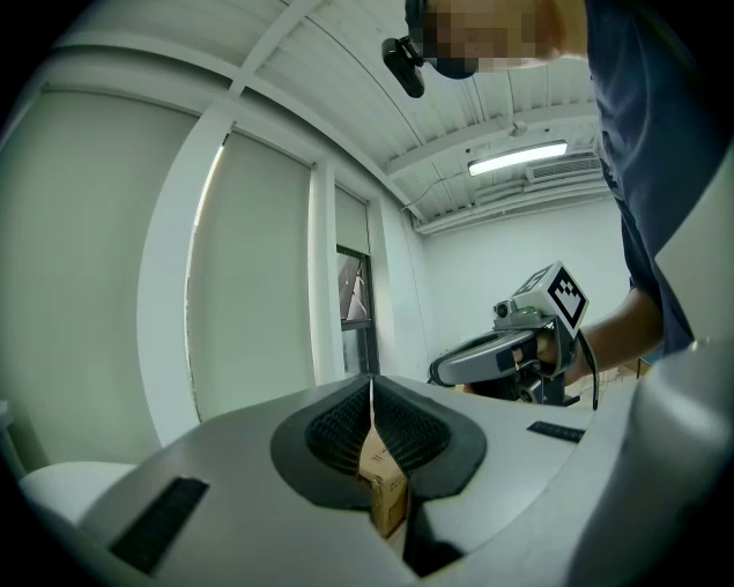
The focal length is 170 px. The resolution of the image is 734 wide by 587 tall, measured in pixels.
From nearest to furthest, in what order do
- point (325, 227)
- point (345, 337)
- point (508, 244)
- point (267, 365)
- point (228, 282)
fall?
1. point (228, 282)
2. point (267, 365)
3. point (325, 227)
4. point (345, 337)
5. point (508, 244)

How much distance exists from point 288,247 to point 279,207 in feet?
1.04

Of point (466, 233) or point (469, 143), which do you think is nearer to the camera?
point (469, 143)

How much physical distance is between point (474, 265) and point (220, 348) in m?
3.28

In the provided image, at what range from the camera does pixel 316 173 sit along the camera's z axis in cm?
134.9

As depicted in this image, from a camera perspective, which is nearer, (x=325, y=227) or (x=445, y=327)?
(x=325, y=227)

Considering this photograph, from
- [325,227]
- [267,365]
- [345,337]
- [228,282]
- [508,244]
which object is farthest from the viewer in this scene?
[508,244]

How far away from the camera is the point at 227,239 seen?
82.9 cm

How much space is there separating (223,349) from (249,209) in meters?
0.86

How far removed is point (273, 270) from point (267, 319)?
1.035 feet

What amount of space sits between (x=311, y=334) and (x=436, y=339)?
2316mm

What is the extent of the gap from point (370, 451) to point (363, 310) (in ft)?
4.76

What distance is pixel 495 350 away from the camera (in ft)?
0.48

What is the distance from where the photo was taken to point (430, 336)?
2.62 meters

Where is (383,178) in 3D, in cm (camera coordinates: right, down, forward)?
(18.5, -132.9, 179.7)

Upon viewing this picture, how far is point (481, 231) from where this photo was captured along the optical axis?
2.58 m

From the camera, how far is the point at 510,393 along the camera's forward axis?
152 mm

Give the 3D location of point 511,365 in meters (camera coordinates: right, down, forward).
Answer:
(0.146, 0.073, 0.139)

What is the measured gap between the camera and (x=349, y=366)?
1.87m

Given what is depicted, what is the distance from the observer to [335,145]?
55.04 inches

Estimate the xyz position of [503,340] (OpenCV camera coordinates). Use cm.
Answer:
(14.7, 5.0, 15.6)

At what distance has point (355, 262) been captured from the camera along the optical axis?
2.00 meters
